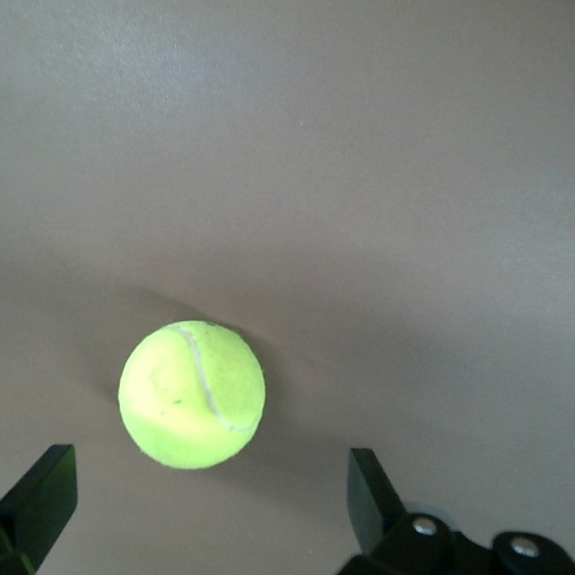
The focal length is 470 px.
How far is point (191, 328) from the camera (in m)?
0.197
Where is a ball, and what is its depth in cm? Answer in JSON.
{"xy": [192, 392], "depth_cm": 18.1}
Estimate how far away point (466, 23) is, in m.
0.204
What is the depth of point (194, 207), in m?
0.223
